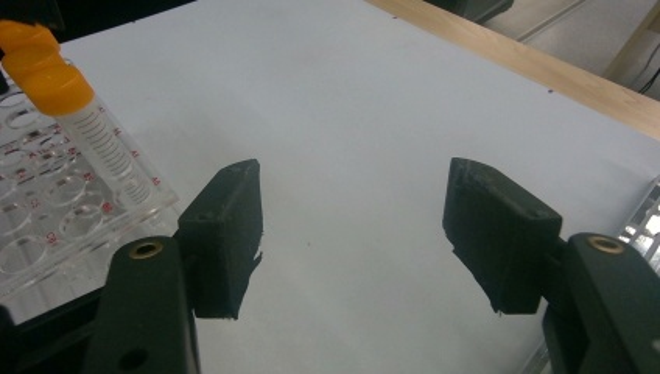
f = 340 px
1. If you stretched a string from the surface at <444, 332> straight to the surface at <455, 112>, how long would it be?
19.6 centimetres.
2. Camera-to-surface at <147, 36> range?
38.2 centimetres.
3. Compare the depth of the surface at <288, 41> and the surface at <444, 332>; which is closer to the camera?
The surface at <444, 332>.
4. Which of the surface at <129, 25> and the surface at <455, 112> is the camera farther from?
The surface at <129, 25>.
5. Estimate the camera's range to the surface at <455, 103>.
31.6 centimetres.
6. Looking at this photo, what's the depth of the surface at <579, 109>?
31.2 centimetres.
